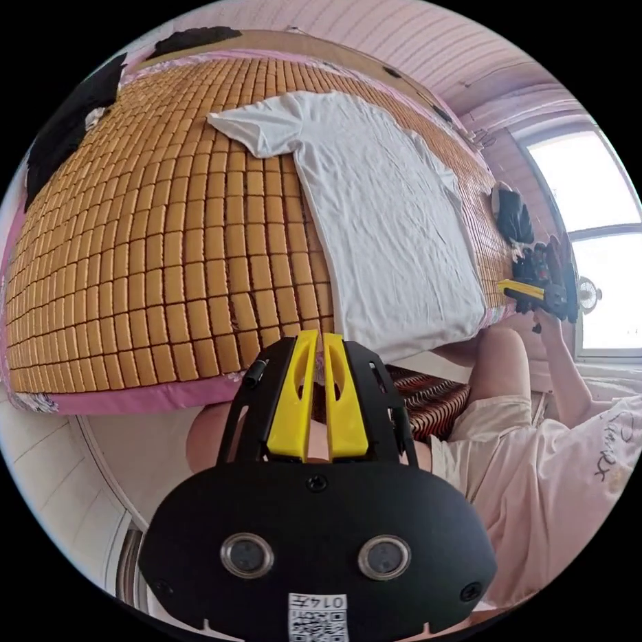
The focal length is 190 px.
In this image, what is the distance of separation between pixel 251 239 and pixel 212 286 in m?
0.066

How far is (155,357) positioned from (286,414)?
17.9cm

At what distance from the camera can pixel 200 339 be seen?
0.176 meters

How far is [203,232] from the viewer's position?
0.585 ft

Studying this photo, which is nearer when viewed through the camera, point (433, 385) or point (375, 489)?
point (375, 489)

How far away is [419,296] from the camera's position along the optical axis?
0.300 metres

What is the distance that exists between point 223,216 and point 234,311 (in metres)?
0.111

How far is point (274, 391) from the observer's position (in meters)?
0.078

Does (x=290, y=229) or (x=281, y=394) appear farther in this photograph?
(x=290, y=229)

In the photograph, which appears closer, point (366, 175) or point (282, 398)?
point (282, 398)

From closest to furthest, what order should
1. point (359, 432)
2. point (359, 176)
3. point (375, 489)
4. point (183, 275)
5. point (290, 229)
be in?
1. point (375, 489)
2. point (359, 432)
3. point (183, 275)
4. point (290, 229)
5. point (359, 176)

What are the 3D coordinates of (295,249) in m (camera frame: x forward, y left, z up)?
(0.216, 0.030, 0.083)

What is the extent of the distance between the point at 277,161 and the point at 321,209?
3.83 inches

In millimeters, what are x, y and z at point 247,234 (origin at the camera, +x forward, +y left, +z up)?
(195, 81, 96)

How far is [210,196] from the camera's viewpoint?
178 millimetres

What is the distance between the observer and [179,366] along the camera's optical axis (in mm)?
164

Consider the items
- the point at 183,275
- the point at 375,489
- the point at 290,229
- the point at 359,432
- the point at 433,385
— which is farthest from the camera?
the point at 433,385

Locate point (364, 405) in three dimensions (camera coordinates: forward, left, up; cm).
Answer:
(7.3, -1.8, -3.4)

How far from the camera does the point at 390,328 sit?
270 millimetres

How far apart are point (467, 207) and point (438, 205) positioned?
191mm

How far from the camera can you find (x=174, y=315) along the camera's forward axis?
0.538ft

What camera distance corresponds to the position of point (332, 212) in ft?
0.778

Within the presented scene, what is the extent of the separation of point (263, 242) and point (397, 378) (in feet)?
1.576
